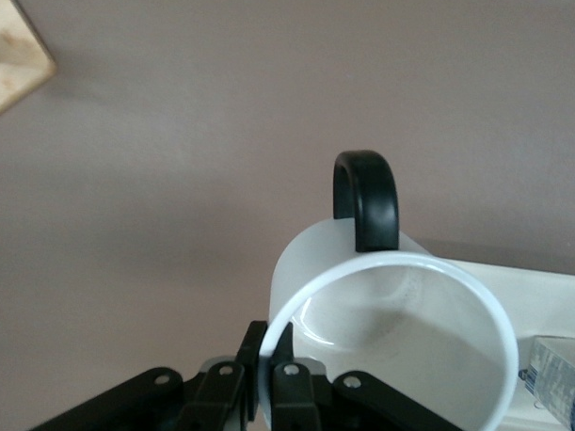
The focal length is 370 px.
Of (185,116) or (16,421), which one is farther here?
(16,421)

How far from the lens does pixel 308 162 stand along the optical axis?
45.8 cm

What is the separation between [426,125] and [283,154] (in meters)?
0.178

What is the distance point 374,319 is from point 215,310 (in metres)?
0.331

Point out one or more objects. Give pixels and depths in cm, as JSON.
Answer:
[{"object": "cup", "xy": [392, 345], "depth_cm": 19.6}]

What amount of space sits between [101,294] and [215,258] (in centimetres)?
17.2

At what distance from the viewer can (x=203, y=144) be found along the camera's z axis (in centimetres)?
46.7

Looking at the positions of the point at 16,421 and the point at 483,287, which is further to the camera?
the point at 16,421

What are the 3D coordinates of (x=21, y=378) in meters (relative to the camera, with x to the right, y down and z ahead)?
(-0.387, 0.237, 0.529)

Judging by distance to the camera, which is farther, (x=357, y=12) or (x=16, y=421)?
(x=16, y=421)

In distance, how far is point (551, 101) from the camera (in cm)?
42.5

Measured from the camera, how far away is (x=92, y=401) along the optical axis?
0.101 m

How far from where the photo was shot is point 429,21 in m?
0.427

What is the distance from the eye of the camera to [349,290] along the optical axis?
0.661 feet

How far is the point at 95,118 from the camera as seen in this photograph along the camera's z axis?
476mm

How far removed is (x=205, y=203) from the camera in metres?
0.476

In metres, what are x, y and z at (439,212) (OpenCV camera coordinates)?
(0.190, -0.004, 0.451)

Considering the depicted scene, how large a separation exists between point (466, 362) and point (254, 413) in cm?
9.1
